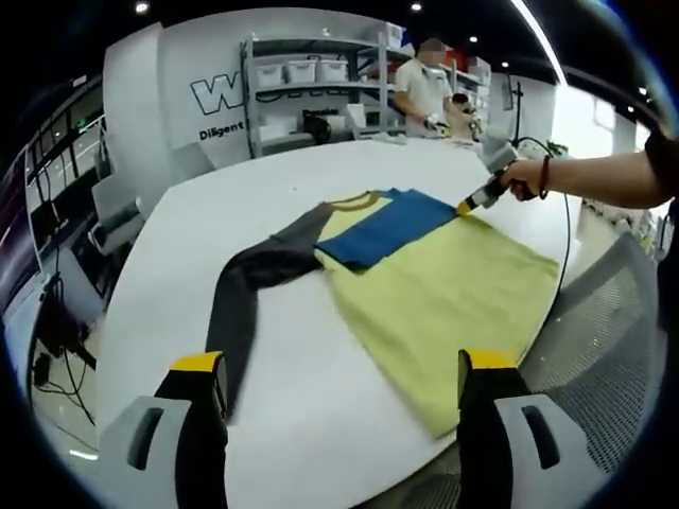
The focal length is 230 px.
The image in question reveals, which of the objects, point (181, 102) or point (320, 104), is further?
point (320, 104)

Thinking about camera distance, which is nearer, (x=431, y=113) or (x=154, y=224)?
(x=154, y=224)

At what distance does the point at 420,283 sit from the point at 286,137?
7.004 ft

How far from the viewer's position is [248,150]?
230.3 centimetres

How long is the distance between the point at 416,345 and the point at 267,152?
7.631 feet

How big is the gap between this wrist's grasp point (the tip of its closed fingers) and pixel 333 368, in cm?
9.0

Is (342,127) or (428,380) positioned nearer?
(428,380)

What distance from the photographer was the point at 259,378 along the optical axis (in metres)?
0.18

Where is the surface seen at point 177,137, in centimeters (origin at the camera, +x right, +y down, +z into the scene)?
(-182.5, -128.1, 170.6)

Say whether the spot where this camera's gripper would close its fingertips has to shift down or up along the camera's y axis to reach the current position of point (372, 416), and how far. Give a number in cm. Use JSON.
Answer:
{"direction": "down", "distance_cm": 8.6}

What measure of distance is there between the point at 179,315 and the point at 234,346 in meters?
0.11

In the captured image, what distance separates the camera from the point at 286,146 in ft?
7.11

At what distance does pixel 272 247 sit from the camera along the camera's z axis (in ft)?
1.07

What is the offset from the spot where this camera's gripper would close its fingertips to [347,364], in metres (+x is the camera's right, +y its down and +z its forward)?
(0.006, 0.054, 0.072)

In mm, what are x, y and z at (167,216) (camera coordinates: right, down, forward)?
(-535, -113, 518)

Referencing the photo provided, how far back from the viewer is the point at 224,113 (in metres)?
1.93

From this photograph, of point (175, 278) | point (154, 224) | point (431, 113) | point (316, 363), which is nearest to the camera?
point (316, 363)

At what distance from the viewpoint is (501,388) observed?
2.40 inches

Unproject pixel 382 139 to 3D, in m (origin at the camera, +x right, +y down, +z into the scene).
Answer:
(0.225, -0.678, 1.195)

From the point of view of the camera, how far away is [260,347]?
0.695 ft

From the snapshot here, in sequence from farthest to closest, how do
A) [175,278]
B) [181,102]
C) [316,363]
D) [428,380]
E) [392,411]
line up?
[181,102]
[175,278]
[316,363]
[428,380]
[392,411]

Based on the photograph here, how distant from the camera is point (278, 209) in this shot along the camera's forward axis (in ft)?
1.55

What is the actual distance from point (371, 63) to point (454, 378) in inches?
144.73

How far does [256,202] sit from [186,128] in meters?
2.32

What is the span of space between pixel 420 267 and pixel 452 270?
4.8 centimetres

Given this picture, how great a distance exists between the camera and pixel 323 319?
241 mm

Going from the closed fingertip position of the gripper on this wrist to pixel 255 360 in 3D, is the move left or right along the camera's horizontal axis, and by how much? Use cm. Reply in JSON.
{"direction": "left", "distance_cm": 8.8}
